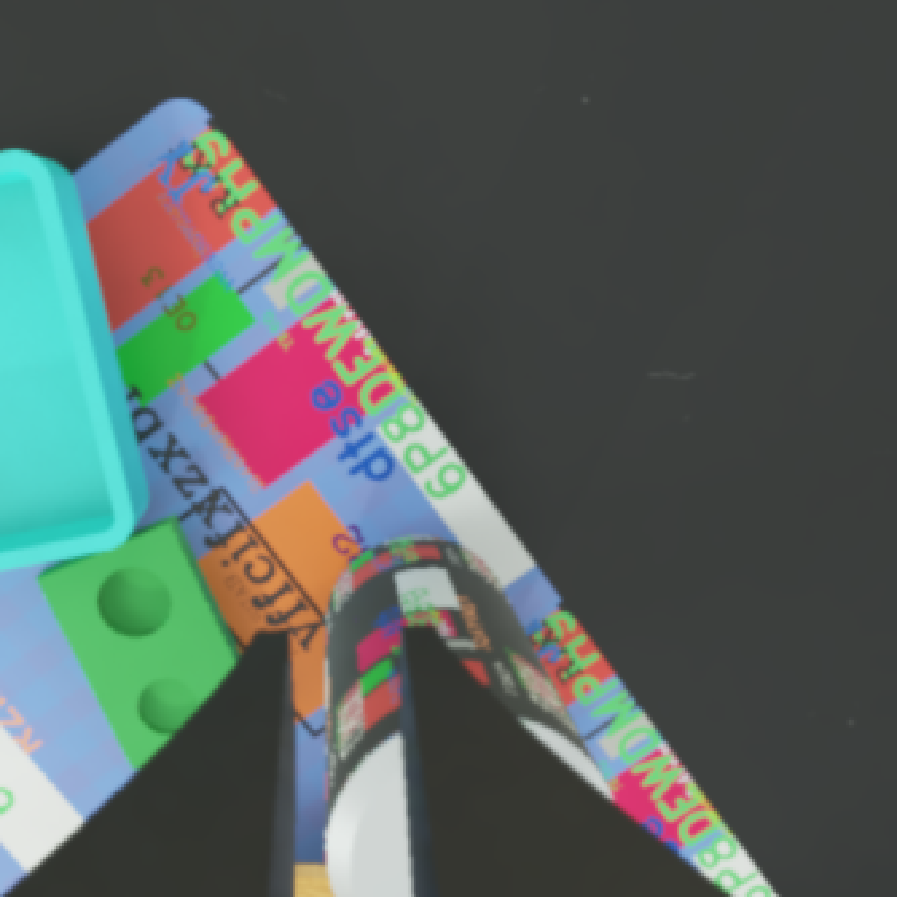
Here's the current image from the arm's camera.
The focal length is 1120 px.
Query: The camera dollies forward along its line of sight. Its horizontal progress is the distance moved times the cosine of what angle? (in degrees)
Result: 78
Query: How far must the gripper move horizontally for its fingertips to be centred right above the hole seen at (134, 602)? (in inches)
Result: 3
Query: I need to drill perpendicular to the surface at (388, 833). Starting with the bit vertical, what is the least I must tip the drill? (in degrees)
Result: 0
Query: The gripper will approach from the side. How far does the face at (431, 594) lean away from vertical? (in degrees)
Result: 0
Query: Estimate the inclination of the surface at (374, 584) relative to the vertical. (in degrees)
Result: 0
